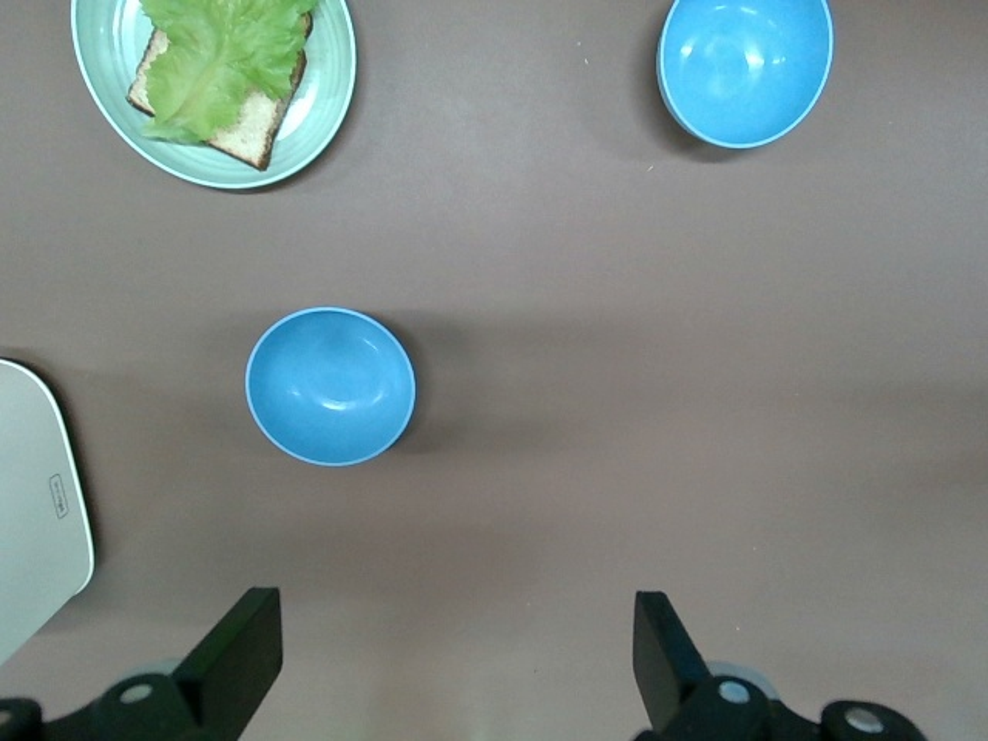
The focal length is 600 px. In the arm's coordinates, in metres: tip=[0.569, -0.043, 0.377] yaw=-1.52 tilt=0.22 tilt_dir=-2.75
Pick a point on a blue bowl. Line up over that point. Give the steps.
Blue bowl: pixel (331, 377)
Going straight down, the gripper lands at: (454, 321)
Offset right in the image: about -0.109 m
Offset up in the image: about -0.044 m
Image right, in the arm's axes = (cos(yaw), sin(yaw)) = (cos(-1.52), sin(-1.52)) = (0.051, -0.999)
Image up, in the arm's axes = (-sin(yaw), cos(yaw)) = (0.999, 0.051)
Move = offset right * image right + offset up * image up = -0.109 * (0.051, -0.999) + (-0.044) * (0.999, 0.051) = (-0.050, 0.107) m
Target = tip + move = (0.569, -0.043) + (-0.050, 0.107) = (0.519, 0.064) m
Length of the move = sqrt((-0.050)^2 + 0.107^2) = 0.118 m
Lined up already (within 0.02 m)? 0.118 >= 0.02, so no
